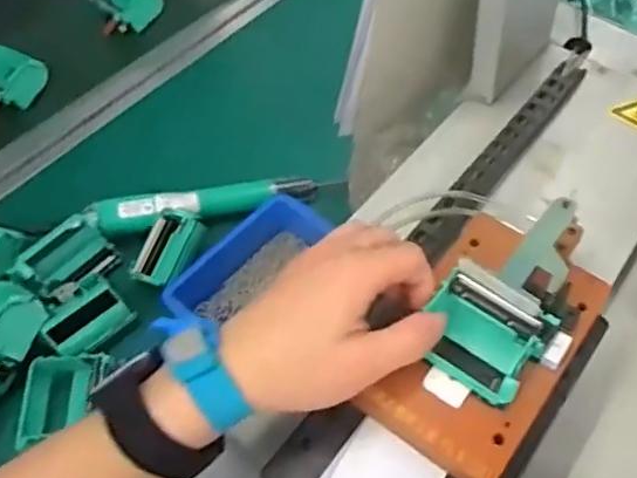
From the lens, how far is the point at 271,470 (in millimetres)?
384

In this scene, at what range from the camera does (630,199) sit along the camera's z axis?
0.507m

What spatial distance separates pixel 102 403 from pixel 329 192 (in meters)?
0.391

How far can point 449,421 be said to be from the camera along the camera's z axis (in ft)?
1.169

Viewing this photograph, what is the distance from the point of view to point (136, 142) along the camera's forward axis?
846 mm

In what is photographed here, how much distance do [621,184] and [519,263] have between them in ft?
0.673

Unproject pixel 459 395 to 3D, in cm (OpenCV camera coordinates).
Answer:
(8.0, 8.7, 36.3)

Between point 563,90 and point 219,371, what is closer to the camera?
point 219,371

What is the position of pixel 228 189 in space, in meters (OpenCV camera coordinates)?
(-0.086, -0.052, 0.706)

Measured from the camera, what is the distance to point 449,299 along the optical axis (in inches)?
15.57

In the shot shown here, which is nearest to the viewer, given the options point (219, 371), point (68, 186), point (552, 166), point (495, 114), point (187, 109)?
point (219, 371)

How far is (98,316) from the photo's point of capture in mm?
628

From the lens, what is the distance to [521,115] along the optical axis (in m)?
0.579

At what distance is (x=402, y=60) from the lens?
1.941 ft

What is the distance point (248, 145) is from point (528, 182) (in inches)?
19.92

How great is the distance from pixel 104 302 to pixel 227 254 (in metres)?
0.112

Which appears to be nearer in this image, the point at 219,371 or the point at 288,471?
the point at 219,371

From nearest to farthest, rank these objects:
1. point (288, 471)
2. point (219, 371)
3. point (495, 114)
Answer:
point (219, 371)
point (288, 471)
point (495, 114)

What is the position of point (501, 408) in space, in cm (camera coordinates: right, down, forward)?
(10.2, 9.4, 35.6)

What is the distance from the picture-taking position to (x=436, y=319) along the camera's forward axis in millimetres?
363

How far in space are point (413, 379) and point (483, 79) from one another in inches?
13.02

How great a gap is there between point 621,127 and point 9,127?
0.669m

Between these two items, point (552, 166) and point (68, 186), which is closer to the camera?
point (552, 166)
